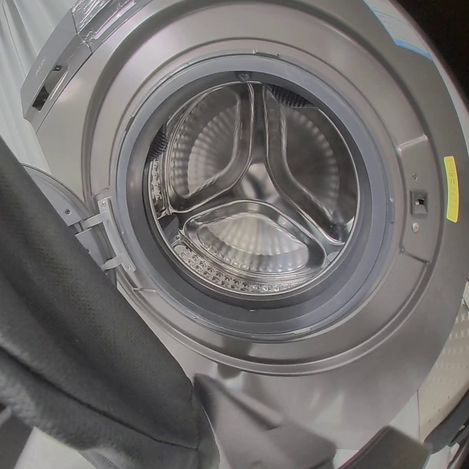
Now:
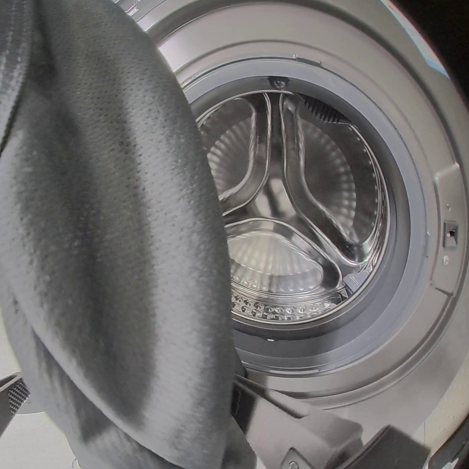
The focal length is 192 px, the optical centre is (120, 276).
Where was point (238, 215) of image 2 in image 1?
[225, 197]
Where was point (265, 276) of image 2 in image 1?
[253, 256]
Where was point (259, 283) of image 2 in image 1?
[248, 263]
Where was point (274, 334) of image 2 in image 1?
[256, 304]
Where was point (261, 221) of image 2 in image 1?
[247, 203]
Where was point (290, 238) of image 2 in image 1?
[276, 219]
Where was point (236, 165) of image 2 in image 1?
[223, 150]
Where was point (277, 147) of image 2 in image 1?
[260, 132]
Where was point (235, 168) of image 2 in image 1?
[222, 152]
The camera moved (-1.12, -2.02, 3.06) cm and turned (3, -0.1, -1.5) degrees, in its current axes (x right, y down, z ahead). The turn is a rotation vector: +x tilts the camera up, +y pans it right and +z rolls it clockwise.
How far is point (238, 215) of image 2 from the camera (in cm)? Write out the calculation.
In image 1: (225, 197)
Lens distortion: too large to triangulate
Estimated depth: about 39.2 cm
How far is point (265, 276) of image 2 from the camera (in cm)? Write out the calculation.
In image 1: (253, 256)
Lens distortion: too large to triangulate
Estimated depth: about 38.9 cm
